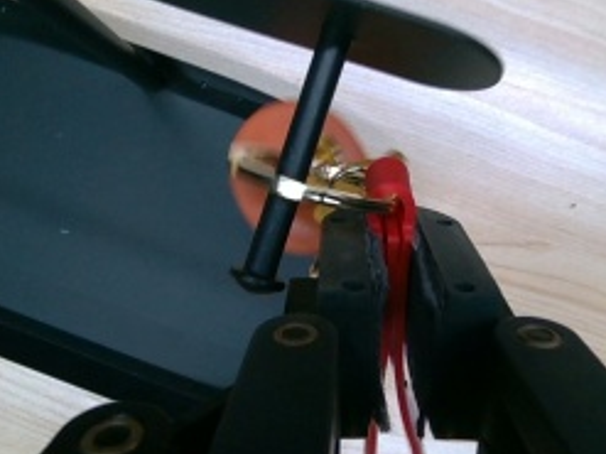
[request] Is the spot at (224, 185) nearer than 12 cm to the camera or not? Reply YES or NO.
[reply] NO
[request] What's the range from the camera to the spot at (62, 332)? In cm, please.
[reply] 27.9
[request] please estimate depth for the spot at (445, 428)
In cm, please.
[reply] 8.1
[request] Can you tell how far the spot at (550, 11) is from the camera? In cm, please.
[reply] 25.5
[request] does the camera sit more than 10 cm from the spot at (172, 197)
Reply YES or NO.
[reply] YES
